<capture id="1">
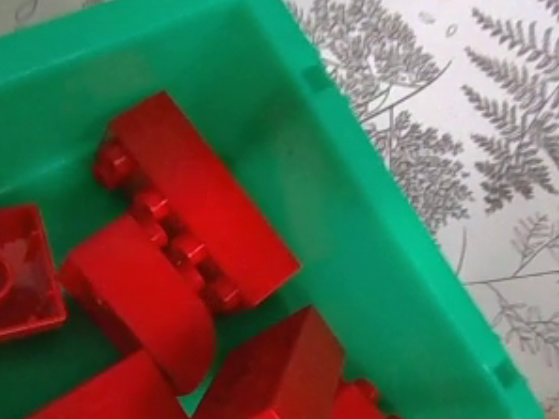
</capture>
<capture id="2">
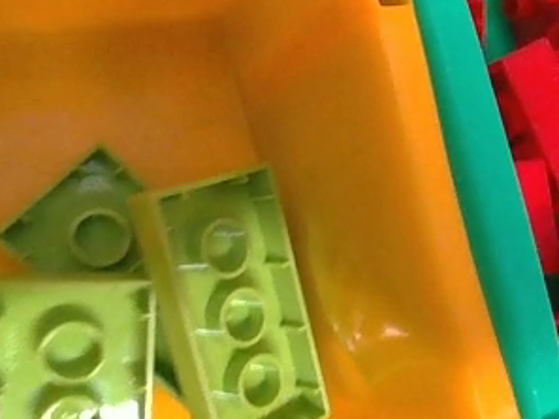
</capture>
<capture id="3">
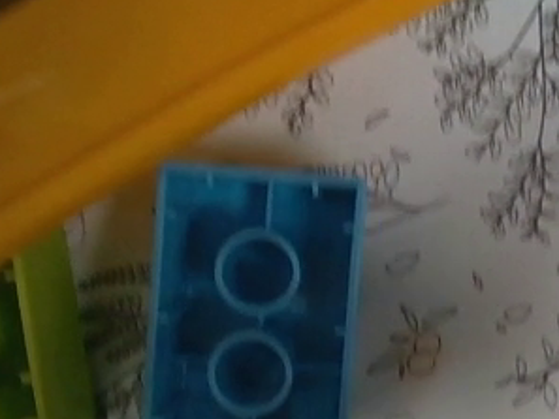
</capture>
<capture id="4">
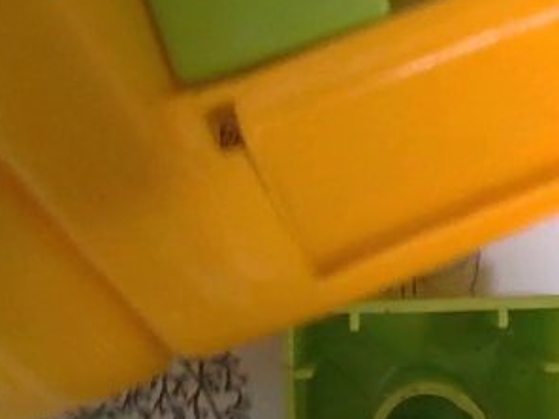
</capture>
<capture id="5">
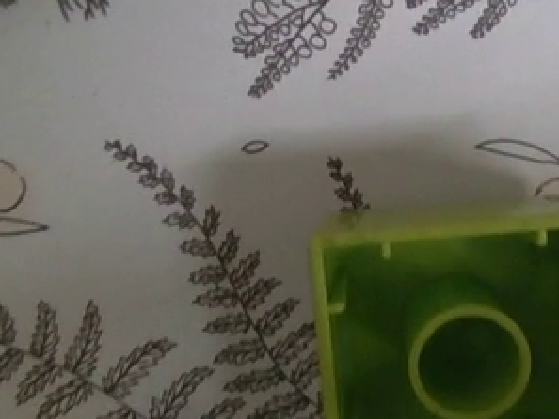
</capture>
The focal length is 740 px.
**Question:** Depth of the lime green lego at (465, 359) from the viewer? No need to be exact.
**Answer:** Looks like 92 mm.

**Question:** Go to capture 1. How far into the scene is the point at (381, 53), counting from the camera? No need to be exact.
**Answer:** It's about 288 mm away.

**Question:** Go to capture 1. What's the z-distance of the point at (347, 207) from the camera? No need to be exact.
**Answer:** It's roughly 187 mm from the lens.

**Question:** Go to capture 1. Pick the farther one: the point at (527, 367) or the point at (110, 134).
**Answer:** The point at (527, 367).

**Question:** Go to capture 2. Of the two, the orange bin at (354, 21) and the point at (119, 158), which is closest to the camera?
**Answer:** Pretty sure it's the orange bin at (354, 21).

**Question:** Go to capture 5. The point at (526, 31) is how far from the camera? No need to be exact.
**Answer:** 92 mm or so.

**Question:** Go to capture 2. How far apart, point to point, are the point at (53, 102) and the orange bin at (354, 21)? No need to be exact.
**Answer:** Approximately 82 mm.

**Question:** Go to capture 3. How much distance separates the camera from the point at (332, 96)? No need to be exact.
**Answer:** Roughly 137 mm from the viewpoint.

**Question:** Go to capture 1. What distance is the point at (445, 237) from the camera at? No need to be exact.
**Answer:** Its depth is about 277 mm.

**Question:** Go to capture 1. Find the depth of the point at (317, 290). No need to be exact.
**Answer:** That's 220 mm.

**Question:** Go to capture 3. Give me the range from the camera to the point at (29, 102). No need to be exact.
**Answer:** 103 mm.

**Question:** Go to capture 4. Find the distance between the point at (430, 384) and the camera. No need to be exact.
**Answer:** Depth: 79 mm.

